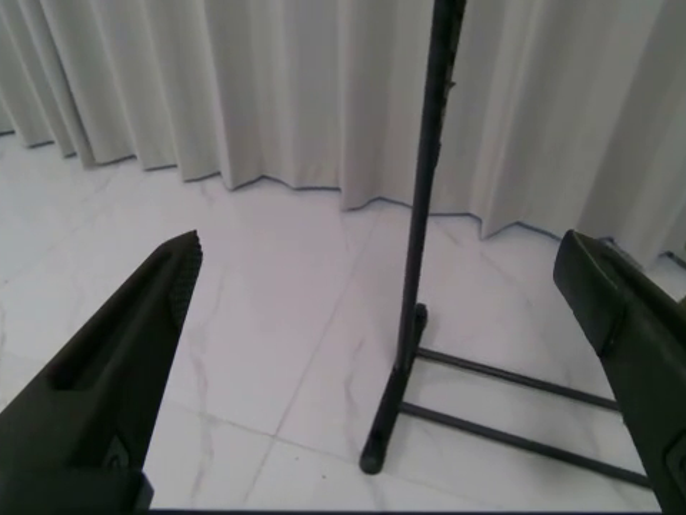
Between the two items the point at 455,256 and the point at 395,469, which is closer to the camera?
the point at 395,469

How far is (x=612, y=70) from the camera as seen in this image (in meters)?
1.017

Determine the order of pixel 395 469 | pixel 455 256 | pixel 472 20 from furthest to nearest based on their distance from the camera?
pixel 455 256 > pixel 472 20 > pixel 395 469

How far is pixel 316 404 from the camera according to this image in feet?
2.877

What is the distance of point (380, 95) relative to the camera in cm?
122.7

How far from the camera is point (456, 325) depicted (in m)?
1.049

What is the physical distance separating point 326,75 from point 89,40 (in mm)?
714

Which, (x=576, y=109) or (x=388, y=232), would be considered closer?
(x=576, y=109)

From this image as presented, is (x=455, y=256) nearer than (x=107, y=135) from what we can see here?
Yes

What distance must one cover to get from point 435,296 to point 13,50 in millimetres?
1501

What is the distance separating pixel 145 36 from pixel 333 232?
76.7cm

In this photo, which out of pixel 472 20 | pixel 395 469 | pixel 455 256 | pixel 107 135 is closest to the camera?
pixel 395 469

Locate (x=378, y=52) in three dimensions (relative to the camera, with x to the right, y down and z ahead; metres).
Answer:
(0.090, -0.515, 1.157)

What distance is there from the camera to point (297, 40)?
3.918 feet

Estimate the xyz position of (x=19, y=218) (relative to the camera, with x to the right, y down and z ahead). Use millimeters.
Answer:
(-931, -113, 1314)

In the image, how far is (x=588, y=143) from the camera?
3.671 feet

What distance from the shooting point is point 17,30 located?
4.380 ft

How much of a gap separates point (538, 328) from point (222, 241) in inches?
32.62

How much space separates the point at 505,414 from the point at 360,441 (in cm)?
28.0

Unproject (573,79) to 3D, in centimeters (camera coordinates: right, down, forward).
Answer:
(54.0, -41.6, 107.1)

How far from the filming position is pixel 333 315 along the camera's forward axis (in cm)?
106.0

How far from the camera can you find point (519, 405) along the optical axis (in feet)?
2.889

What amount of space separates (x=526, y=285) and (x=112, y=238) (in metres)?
1.105
